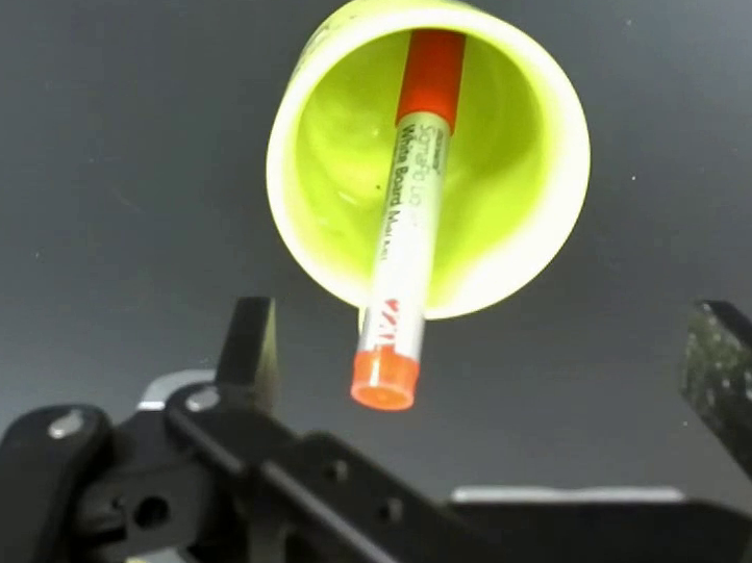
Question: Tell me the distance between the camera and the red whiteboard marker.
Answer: About 19.3 centimeters.

